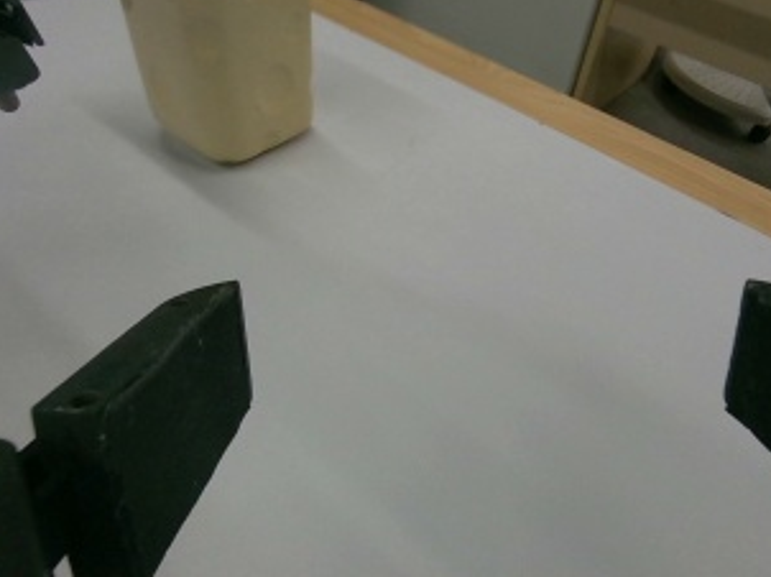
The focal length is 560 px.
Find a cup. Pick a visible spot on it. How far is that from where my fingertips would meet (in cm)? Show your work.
Where the fingertips would meet: at (484, 302), depth: about 11.2 cm
Cup: at (218, 16), depth: about 27.4 cm
Ahead = object depth - fingertip depth = 27.4 - 11.2 = 16.2 cm
Right of the fingertips: about -11.9 cm
Down from the fingertips: about -13.3 cm
Total distance = sqrt(ahead^2 + right^2 + down^2) = sqrt(16.2^2 + (-11.9)^2 + (-13.3)^2) = 24.1 cm
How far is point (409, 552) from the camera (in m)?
0.200
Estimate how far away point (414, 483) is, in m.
0.218
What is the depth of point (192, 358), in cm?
7.8
